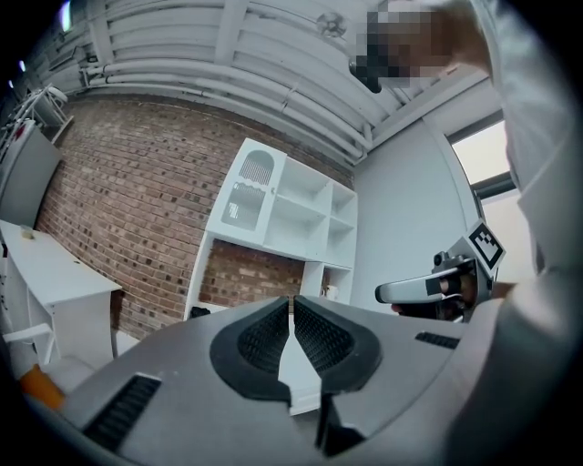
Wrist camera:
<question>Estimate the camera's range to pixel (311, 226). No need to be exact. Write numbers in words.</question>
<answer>one hundred nine centimetres</answer>
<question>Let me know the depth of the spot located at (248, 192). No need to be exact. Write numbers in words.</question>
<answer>seventy-three centimetres</answer>
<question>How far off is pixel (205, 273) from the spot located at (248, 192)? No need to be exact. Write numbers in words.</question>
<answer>sixty-two centimetres</answer>
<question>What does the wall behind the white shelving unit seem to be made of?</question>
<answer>Brick</answer>
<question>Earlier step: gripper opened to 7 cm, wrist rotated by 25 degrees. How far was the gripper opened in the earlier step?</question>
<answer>7 cm</answer>
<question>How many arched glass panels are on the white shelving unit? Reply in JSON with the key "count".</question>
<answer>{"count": 1}</answer>
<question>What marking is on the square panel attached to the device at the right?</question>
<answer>A black and white square marker pattern</answer>
